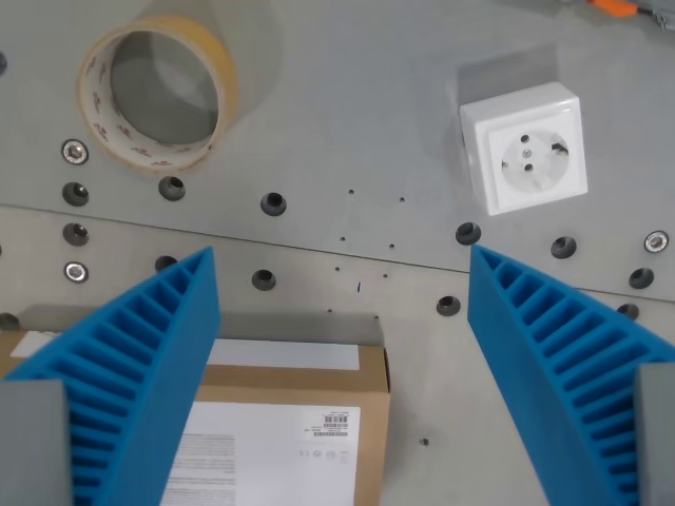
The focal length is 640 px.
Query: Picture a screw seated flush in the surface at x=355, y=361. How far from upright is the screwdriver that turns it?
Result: 89 deg.
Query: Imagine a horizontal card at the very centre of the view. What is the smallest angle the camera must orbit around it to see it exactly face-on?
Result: 25 deg.
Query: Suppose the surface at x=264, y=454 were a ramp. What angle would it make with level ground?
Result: 1 deg.
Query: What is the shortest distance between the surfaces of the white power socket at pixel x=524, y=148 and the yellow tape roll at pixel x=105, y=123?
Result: 5.5 inches.
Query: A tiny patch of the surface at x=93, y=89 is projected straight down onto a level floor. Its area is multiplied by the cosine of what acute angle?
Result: 89 deg.
